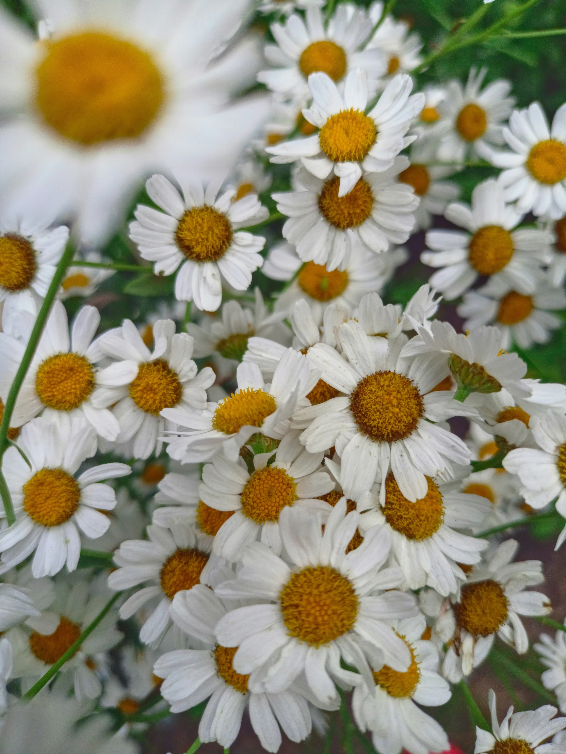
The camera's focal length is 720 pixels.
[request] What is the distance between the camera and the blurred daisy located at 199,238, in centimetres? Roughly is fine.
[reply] approx. 17 centimeters
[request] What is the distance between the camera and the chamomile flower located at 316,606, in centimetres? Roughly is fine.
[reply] approx. 12 centimeters
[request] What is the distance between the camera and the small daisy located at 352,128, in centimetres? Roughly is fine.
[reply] approx. 16 centimeters
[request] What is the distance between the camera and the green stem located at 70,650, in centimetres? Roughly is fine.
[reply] approx. 15 centimeters
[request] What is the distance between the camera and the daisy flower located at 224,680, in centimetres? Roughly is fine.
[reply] approx. 14 centimeters
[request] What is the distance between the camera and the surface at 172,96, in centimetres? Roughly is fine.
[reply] approx. 10 centimeters
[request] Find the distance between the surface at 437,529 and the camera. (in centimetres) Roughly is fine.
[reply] approx. 14 centimeters
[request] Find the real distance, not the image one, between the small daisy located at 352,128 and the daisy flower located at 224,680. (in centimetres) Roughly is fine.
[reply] approx. 12 centimeters
